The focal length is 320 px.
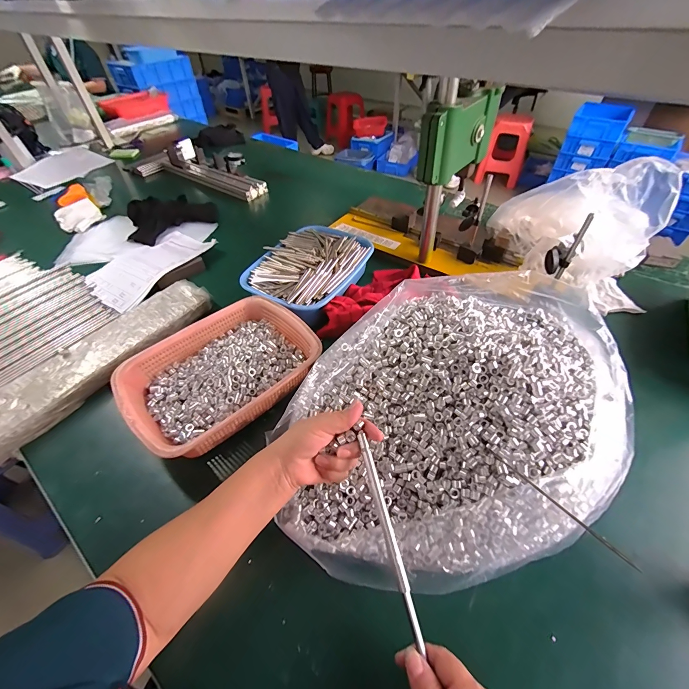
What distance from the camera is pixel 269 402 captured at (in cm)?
51.5

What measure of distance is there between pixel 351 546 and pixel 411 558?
0.225 feet

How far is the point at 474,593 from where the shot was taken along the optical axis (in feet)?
1.216

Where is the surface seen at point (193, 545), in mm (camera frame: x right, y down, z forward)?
(-159, 212, 342)

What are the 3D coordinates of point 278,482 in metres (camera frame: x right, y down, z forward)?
(-0.075, 0.156, 0.367)

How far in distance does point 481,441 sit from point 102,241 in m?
1.032

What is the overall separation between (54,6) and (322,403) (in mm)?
741

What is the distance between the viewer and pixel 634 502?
438 mm

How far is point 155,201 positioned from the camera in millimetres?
936

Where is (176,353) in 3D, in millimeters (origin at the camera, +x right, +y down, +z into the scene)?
(-293, 16, 566)

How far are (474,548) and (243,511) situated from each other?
0.258m

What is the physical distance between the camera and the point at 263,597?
375 millimetres

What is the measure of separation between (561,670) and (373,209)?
0.946 m

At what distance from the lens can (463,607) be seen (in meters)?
0.367

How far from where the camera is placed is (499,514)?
0.362 metres

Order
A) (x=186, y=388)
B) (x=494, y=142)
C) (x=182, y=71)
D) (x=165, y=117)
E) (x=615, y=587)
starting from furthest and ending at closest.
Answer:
(x=494, y=142)
(x=182, y=71)
(x=165, y=117)
(x=186, y=388)
(x=615, y=587)

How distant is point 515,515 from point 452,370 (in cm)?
18.1

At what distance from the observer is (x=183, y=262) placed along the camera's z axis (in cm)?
76.9

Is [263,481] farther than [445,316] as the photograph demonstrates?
No

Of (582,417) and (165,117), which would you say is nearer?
(582,417)

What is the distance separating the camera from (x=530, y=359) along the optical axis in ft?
1.390

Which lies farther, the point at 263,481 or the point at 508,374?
the point at 508,374

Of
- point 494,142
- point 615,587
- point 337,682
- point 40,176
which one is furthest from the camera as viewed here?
point 494,142
